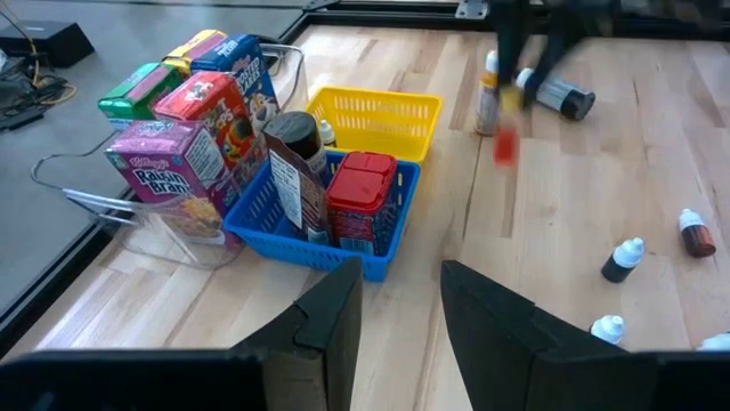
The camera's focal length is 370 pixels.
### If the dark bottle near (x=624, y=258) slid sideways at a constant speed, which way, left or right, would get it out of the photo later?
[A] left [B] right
[A] left

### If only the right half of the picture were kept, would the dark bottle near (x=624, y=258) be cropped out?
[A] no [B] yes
[A] no

